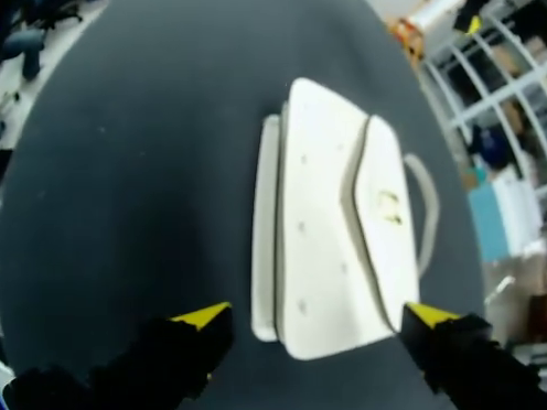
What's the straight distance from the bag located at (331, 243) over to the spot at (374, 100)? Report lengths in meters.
0.284 m
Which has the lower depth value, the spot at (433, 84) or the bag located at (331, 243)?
The bag located at (331, 243)
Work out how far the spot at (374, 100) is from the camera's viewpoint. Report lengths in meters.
0.317 m
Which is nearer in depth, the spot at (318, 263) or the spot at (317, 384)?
The spot at (318, 263)
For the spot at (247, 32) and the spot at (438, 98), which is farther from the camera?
The spot at (438, 98)
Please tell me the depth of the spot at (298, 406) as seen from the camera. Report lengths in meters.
0.147 m
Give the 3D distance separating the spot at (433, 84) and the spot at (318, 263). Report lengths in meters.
3.668 m
